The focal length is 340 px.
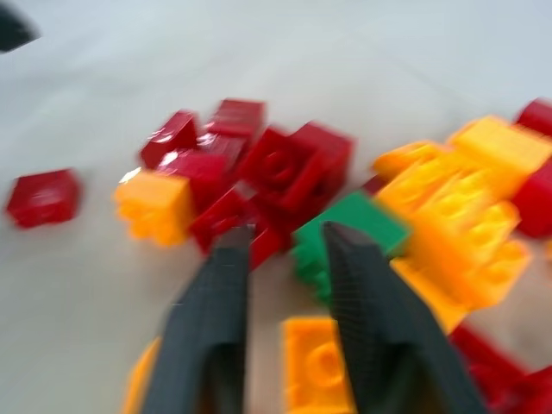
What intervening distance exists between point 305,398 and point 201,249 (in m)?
0.082

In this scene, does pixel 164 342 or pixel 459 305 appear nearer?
pixel 164 342

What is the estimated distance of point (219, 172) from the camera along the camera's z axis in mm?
156

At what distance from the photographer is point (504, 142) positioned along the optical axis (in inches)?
6.46

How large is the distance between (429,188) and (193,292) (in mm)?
119

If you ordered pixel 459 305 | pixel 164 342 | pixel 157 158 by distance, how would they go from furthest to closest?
1. pixel 157 158
2. pixel 459 305
3. pixel 164 342

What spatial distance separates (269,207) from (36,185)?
0.405 ft

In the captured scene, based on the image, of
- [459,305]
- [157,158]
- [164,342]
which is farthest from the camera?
[157,158]

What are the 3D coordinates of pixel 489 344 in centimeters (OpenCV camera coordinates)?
(8.0, 5.1, 12.4)

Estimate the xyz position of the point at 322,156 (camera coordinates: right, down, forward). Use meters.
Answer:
(0.022, -0.022, 0.148)

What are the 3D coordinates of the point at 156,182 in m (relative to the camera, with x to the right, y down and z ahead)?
(-0.051, -0.011, 0.151)

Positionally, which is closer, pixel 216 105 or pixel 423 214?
pixel 423 214

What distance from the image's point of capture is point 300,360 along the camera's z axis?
104 millimetres

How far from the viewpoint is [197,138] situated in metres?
0.192

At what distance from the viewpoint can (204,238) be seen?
0.495ft

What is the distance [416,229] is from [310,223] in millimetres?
43

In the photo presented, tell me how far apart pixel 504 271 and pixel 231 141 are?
0.456ft

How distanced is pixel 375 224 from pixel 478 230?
0.039 m

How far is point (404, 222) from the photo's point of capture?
13.8 cm

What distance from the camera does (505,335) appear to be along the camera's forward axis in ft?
0.458

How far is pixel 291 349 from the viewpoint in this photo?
0.350 ft

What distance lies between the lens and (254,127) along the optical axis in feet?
0.636

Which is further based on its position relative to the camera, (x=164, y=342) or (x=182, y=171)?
(x=182, y=171)
